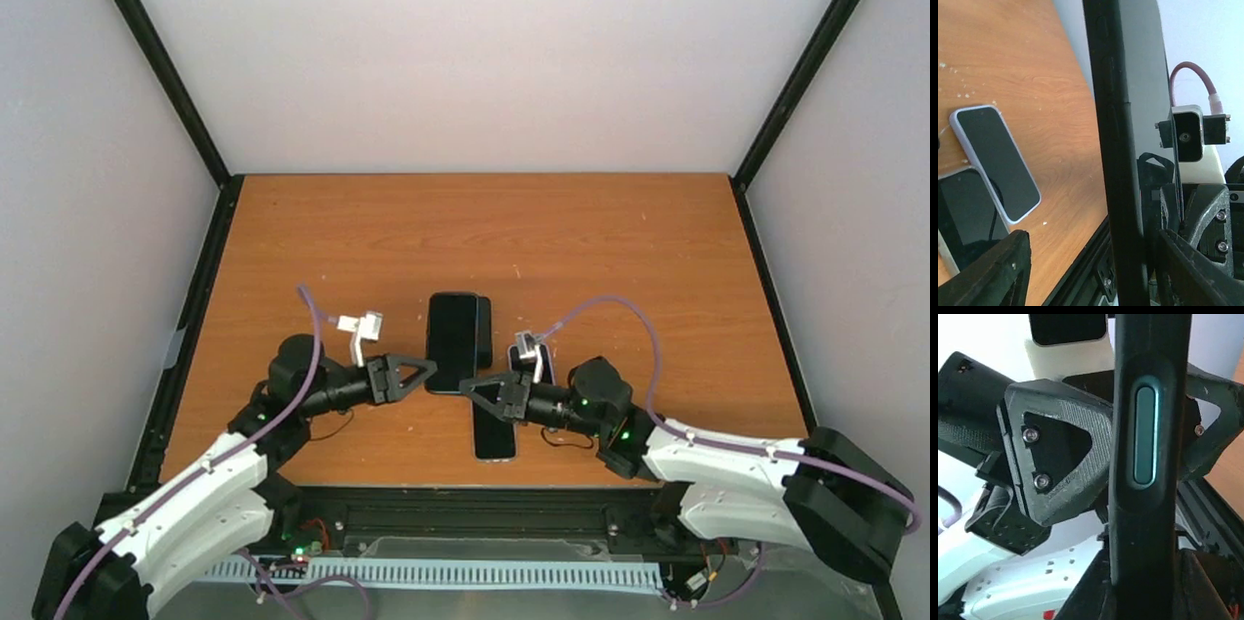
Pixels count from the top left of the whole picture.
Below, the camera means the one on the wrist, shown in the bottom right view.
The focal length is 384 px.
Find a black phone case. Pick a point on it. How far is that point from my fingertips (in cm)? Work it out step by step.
Where the fingertips would meet: at (1146, 565), depth: about 9.6 cm
Black phone case: at (1151, 398), depth: about 6.7 cm
Forward = object depth - fingertip depth = 6.7 - 9.6 = -2.9 cm
Right of the fingertips: about 0.0 cm
Down from the fingertips: about -3.9 cm
Distance = sqrt(forward^2 + right^2 + down^2) = sqrt((-2.9)^2 + 0.0^2 + (-3.9)^2) = 4.9 cm
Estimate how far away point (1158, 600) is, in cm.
7.4
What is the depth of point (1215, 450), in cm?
16.7
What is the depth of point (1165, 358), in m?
0.065
